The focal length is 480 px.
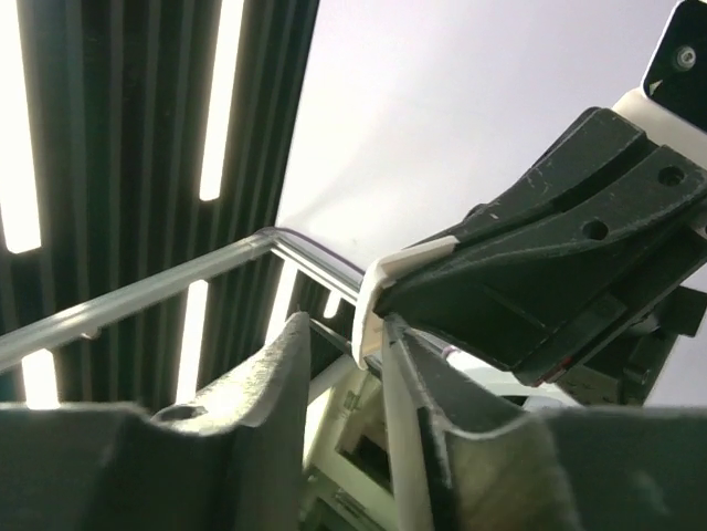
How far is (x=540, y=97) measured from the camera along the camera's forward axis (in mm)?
668

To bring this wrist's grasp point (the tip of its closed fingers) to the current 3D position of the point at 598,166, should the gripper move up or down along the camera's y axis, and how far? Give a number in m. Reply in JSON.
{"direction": "up", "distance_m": 0.054}

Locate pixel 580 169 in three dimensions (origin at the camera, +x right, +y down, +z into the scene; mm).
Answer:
(84, -36, 177)

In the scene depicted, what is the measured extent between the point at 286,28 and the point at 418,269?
2.64 m

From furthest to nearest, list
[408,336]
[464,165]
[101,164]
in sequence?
[101,164] → [464,165] → [408,336]

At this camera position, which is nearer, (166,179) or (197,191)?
(166,179)

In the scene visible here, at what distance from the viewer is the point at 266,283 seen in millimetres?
3679

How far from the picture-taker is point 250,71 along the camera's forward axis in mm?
2408

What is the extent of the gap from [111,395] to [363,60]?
2.74 metres

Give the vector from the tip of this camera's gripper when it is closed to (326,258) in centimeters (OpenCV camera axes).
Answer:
(-5.2, -3.2, 81.9)

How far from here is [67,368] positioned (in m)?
2.50

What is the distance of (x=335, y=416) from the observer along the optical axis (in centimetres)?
532.0

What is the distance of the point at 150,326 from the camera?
2.83m

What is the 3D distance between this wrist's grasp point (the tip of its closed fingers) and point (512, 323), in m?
0.07

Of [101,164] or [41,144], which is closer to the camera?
[41,144]

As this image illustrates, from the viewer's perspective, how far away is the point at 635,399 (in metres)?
0.29

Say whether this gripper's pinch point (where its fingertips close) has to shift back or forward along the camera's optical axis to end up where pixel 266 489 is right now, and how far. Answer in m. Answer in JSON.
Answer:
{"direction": "back", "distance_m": 0.081}

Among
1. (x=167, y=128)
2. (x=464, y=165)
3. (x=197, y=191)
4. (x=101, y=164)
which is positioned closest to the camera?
(x=464, y=165)

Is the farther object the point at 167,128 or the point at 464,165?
the point at 167,128

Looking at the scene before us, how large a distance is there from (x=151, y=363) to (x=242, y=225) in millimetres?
1043

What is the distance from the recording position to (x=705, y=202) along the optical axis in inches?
6.62

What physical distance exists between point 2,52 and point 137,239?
0.94m

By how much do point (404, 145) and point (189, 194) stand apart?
1.89 metres

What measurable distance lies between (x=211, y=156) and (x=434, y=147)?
1889mm

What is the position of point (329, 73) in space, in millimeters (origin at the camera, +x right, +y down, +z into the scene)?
(-42, -336, 835)

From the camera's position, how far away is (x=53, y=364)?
94.71 inches

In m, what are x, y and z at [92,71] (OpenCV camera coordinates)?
(-1.042, -0.773, 1.886)
